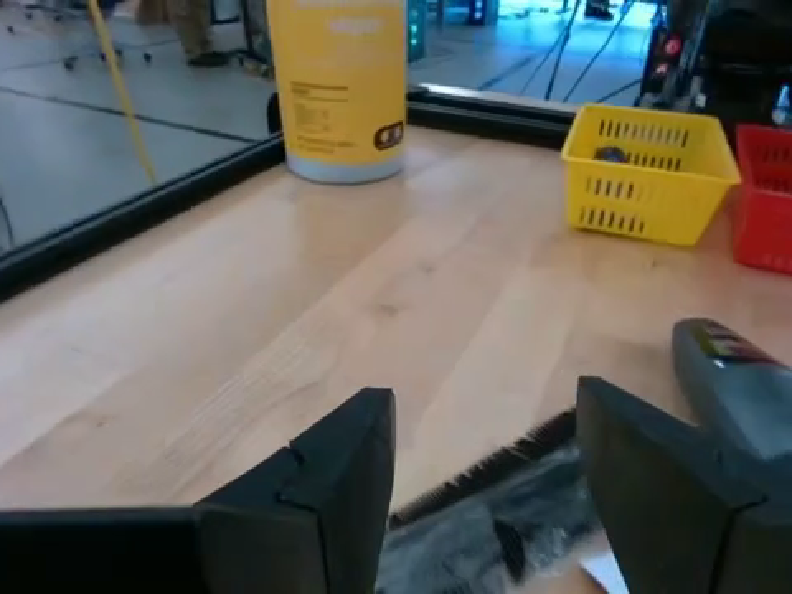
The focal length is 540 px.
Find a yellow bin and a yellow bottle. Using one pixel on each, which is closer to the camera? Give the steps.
Yellow bin: at (647, 195), depth ≈ 35.1 cm
Yellow bottle: at (339, 38), depth ≈ 38.6 cm
Compare the depths: 35.1 < 38.6
Closer to the camera: yellow bin
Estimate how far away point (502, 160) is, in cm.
50.9
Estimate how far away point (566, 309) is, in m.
0.311
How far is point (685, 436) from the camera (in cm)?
7.8
